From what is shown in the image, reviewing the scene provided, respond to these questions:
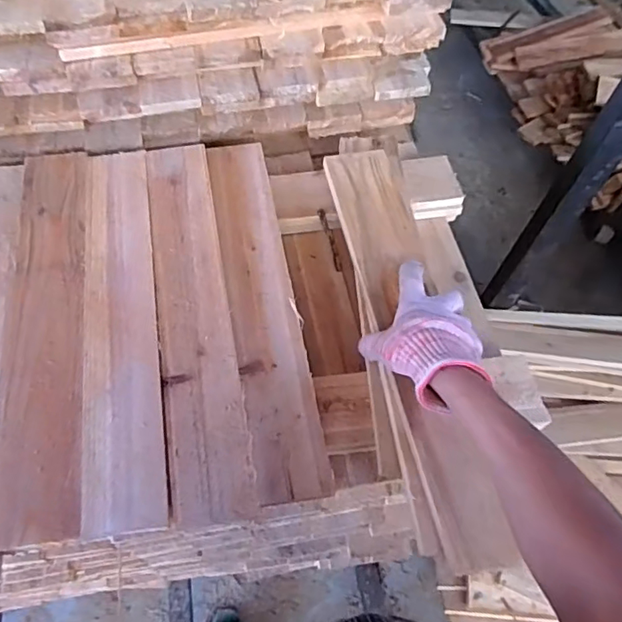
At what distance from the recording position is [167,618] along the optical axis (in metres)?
1.18

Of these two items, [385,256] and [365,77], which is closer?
[385,256]

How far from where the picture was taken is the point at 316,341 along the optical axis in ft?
2.11

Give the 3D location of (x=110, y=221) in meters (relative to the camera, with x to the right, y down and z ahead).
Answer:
(-0.254, -0.113, 0.638)

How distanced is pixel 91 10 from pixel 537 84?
1771mm

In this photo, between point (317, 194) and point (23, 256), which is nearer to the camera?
point (23, 256)

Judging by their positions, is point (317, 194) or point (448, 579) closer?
point (317, 194)

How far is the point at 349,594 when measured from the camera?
125.4 cm

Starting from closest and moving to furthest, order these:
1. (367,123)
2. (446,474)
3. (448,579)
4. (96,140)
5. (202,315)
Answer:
(446,474) < (202,315) < (96,140) < (367,123) < (448,579)

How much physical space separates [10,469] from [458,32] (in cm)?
226.7

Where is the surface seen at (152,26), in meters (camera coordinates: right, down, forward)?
(-0.188, -0.336, 0.611)

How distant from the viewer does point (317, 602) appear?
1244mm

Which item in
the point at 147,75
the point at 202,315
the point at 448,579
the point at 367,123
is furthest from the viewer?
the point at 448,579

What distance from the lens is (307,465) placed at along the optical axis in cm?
52.1

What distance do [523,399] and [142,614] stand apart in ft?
3.54

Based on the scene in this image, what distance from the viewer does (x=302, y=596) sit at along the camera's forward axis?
4.074 ft

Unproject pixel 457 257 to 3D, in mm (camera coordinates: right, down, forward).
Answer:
(195, -71, 720)

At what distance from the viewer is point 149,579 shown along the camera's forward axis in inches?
41.19

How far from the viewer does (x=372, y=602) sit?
1.20m

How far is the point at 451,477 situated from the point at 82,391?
0.38 m

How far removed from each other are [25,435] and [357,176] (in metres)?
0.48

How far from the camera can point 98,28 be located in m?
0.58

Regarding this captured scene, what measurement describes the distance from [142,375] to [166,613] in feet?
3.07
